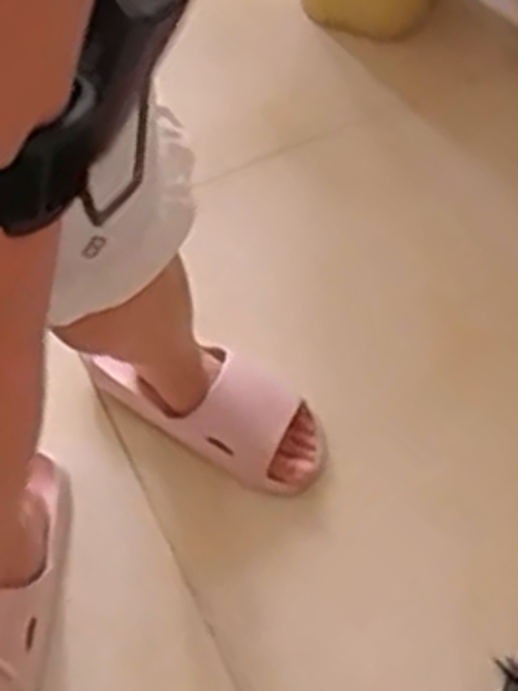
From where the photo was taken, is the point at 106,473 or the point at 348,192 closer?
the point at 106,473

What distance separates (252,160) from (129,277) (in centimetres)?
64.9

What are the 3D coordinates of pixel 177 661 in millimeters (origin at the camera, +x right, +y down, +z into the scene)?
(-71, 278, 1055)

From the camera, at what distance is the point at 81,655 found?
1.04 m

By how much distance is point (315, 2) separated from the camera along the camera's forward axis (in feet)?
4.62

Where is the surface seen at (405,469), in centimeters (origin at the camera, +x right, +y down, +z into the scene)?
(14.5, 12.1, 114.3)

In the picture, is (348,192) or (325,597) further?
(348,192)

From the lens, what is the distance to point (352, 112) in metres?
1.39

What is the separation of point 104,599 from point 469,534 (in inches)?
13.54

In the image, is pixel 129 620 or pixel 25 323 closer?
pixel 25 323

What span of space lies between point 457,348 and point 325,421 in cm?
18.1

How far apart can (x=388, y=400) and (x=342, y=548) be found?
0.545 feet

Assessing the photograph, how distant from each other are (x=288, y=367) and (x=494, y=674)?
1.163 ft

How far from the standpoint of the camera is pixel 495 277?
4.247 ft

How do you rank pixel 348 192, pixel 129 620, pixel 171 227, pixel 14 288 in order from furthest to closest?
pixel 348 192
pixel 129 620
pixel 171 227
pixel 14 288

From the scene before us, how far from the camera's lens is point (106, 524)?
1109 mm

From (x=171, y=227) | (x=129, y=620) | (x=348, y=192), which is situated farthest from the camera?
(x=348, y=192)

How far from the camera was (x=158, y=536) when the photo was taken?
111.8cm

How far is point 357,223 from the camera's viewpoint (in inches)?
51.96

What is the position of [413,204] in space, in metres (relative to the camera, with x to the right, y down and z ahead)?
(0.182, -0.166, 1.344)

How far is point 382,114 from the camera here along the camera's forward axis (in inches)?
54.74

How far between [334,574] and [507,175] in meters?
0.54

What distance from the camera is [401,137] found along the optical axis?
138.2cm
